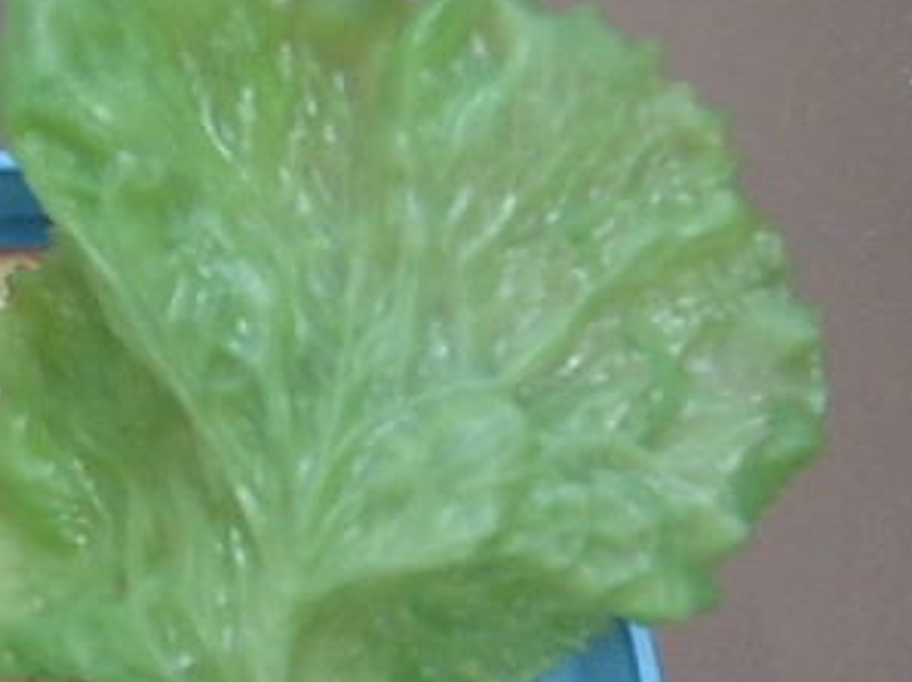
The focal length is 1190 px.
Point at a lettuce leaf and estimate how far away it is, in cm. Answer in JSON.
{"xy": [400, 364], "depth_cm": 14.0}
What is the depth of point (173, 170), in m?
0.141
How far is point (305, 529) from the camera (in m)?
0.138
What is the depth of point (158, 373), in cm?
13.8
